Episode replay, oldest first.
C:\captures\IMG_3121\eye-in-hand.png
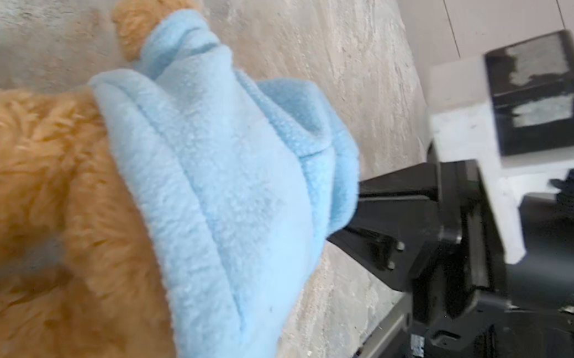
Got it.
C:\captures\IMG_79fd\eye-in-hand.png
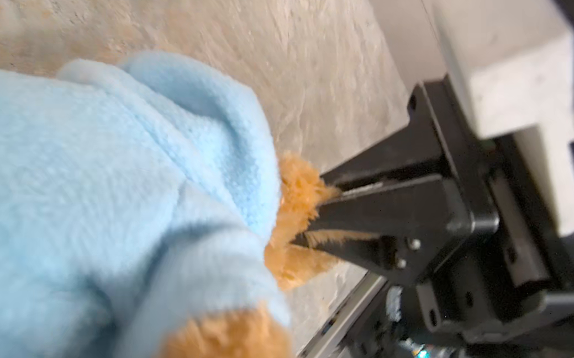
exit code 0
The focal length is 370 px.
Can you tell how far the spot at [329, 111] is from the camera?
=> Depth: 467 millimetres.
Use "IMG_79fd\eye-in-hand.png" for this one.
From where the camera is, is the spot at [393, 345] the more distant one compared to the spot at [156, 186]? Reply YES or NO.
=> YES
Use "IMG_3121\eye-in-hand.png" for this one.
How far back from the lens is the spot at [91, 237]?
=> 84 millimetres from the camera.
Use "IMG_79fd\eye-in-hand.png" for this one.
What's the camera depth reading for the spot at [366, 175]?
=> Its depth is about 176 millimetres.
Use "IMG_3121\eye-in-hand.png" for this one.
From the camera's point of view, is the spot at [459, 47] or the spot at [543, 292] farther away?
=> Probably the spot at [459, 47].
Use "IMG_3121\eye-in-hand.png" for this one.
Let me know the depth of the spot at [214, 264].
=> The camera is 80 millimetres from the spot at [214, 264].
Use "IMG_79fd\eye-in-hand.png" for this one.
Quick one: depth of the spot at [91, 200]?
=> It's about 78 millimetres away.
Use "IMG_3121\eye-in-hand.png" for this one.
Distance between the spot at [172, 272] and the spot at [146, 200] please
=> Roughly 16 millimetres in a straight line.
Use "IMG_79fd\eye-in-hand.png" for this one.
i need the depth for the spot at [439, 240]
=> I'd estimate 163 millimetres.
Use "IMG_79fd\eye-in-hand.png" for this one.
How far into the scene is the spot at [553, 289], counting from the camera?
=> Approximately 148 millimetres.
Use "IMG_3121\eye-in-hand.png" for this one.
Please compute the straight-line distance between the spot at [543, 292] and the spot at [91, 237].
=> Roughly 213 millimetres in a straight line.
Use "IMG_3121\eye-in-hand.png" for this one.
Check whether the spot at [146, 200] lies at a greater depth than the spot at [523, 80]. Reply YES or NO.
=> NO
